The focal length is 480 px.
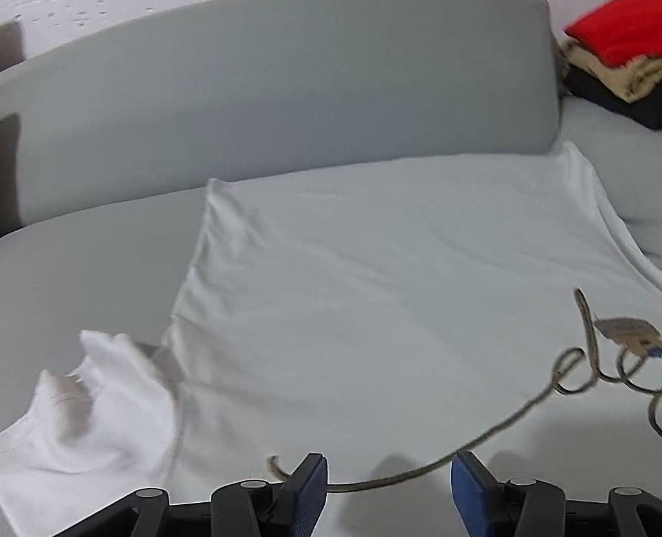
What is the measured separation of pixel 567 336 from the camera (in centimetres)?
27.2

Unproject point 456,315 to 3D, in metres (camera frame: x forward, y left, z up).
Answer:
(0.305, -0.082, -0.030)

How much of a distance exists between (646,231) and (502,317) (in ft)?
0.645

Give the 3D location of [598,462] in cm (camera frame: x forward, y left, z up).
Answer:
(18.5, -12.3, -8.8)

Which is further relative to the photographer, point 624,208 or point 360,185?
point 360,185

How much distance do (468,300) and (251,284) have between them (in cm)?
16.2

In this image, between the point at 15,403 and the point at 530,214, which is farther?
the point at 530,214

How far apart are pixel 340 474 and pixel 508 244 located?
0.831ft

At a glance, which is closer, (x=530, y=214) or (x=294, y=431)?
(x=294, y=431)

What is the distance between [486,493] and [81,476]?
8.27 inches

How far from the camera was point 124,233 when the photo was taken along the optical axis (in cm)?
47.7

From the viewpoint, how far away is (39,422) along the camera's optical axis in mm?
245

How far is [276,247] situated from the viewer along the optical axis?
1.342 feet

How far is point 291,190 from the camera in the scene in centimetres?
50.2

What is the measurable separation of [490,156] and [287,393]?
40.6 cm

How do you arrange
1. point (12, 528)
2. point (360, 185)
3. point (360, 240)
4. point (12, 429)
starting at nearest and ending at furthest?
1. point (12, 528)
2. point (12, 429)
3. point (360, 240)
4. point (360, 185)

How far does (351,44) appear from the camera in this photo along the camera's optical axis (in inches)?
21.26

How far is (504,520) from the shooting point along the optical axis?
86 millimetres

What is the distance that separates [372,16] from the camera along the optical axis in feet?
1.754

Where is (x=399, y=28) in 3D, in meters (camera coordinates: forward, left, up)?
(0.535, -0.074, 0.298)

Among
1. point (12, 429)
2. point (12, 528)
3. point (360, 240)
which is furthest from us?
point (360, 240)

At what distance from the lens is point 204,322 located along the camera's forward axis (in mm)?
330

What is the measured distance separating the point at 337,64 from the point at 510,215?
281 mm
